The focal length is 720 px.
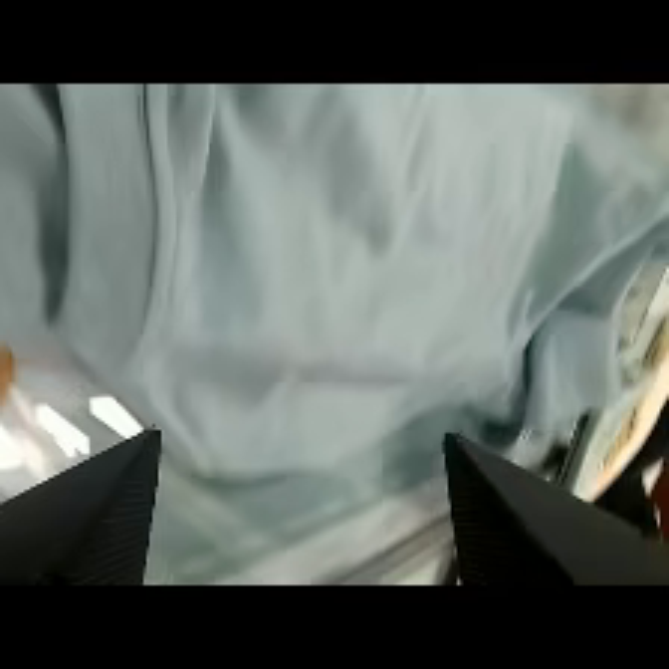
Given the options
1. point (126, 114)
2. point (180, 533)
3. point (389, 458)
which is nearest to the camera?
point (126, 114)

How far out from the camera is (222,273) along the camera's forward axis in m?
0.27

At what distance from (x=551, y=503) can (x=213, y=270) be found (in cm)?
19.7

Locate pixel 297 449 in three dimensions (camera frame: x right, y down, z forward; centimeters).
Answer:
(-0.7, 5.1, 35.7)

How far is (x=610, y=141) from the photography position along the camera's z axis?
514 mm

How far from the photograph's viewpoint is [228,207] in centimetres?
26.6

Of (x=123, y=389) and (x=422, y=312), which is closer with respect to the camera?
(x=123, y=389)

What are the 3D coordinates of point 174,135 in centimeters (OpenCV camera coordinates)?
(-4.6, -7.0, 23.8)

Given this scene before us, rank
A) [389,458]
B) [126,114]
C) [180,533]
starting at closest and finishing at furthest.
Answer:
[126,114]
[180,533]
[389,458]

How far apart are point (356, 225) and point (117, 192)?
5.22 inches

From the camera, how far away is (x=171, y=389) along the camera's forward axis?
0.27 meters

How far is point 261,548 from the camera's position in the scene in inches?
14.35

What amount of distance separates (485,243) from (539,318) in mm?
130

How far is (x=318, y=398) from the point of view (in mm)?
356

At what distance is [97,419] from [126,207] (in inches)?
2.91

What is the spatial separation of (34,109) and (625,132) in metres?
0.47

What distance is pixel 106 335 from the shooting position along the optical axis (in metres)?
0.24

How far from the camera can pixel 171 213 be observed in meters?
0.25

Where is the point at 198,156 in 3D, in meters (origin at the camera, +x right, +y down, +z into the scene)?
(-0.039, -0.066, 0.248)

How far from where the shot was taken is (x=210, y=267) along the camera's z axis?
26.9cm

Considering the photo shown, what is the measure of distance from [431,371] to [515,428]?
0.19 m

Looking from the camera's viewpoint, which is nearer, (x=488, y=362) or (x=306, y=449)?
(x=306, y=449)

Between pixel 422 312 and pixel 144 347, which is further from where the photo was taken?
pixel 422 312
